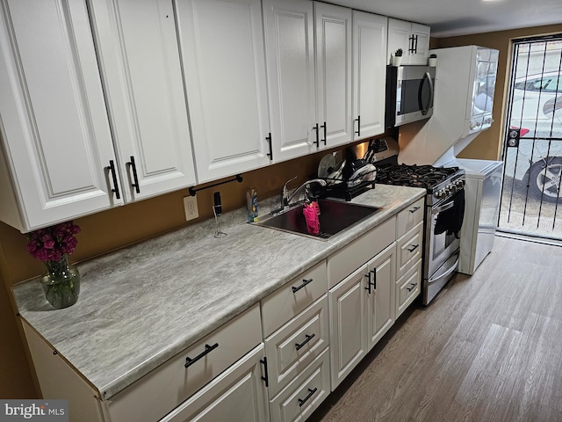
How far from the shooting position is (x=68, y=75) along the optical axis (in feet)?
3.86

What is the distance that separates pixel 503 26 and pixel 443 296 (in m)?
2.45

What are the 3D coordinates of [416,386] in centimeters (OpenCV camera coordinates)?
(77, 100, 218)

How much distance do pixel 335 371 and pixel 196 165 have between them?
50.8 inches

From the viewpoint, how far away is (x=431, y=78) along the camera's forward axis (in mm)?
3127

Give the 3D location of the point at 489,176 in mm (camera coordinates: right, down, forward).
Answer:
(1753, -291, 3215)

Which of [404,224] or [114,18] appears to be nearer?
[114,18]

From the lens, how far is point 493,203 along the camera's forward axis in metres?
3.47

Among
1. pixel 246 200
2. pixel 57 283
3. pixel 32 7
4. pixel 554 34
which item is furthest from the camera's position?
pixel 554 34

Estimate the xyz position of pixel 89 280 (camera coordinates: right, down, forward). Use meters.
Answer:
(-0.79, 0.29, 1.57)

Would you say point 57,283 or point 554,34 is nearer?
point 57,283

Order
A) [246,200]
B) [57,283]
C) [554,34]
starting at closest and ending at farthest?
[57,283], [246,200], [554,34]

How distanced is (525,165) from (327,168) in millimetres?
2685

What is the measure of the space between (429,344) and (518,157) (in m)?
2.67

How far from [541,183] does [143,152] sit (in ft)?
14.0

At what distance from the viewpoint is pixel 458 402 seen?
205 cm

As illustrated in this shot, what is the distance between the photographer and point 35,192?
1.15m

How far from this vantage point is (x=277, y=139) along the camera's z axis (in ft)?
6.41

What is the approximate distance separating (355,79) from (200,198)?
1.24m

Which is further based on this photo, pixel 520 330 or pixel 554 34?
pixel 554 34

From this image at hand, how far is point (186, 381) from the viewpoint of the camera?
48.4 inches

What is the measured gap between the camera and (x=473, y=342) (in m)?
2.51

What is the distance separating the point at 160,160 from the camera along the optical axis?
146 centimetres
